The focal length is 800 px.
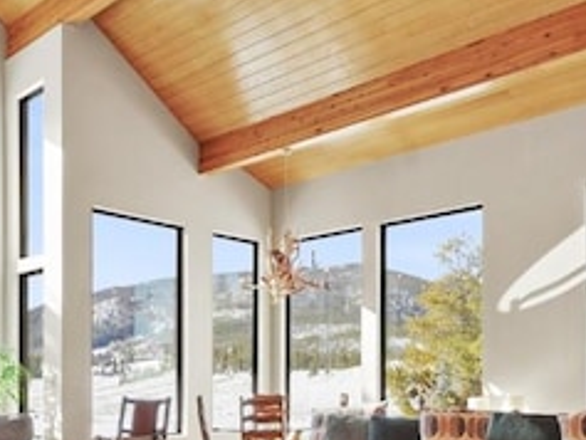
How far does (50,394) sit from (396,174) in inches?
160

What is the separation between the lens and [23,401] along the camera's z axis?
24.4ft

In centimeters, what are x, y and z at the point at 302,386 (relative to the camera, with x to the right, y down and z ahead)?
(12, 192, 906)

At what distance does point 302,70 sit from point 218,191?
2.15 metres

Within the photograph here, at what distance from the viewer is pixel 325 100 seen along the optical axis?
7.47 metres

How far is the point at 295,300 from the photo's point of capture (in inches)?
367

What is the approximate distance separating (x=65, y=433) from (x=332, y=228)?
11.9 feet

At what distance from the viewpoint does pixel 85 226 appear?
24.6 feet

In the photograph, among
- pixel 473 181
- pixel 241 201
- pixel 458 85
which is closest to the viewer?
pixel 458 85

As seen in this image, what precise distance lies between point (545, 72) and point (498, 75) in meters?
0.80

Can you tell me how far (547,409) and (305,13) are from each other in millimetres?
3946

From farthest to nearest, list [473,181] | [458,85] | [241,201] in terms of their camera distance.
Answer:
[241,201] > [473,181] > [458,85]

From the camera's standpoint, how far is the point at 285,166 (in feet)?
30.2

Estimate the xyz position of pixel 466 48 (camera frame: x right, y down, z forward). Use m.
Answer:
(1.36, -1.33, 6.40)

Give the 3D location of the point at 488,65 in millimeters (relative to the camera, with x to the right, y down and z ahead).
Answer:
(1498, -1166, 6227)

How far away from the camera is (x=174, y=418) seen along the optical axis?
8.21m

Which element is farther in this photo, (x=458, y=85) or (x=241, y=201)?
(x=241, y=201)

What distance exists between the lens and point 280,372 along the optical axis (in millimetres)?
9176

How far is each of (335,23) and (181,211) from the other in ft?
9.15

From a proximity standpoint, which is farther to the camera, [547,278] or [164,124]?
[164,124]

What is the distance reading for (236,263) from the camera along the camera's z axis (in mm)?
9188

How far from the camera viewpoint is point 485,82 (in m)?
6.25
